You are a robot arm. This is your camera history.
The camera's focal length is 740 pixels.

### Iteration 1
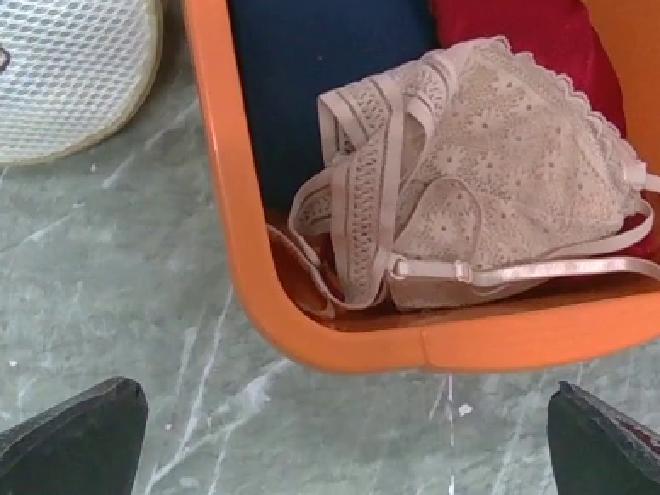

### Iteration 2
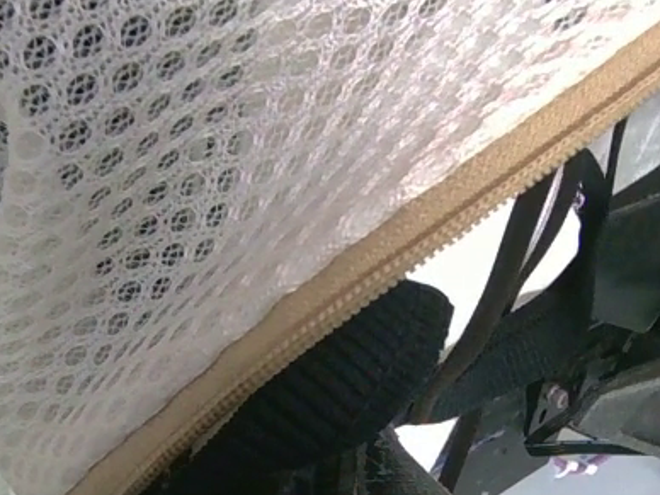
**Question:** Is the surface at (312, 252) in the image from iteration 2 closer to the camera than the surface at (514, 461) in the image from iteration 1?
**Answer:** Yes

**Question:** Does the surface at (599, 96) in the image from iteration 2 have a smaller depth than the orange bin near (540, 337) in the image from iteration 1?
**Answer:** Yes

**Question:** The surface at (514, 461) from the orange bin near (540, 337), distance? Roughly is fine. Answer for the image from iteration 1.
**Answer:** 133 mm

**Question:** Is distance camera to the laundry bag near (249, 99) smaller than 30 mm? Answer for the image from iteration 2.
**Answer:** No

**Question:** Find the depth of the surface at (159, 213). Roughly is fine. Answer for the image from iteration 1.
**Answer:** 390 mm

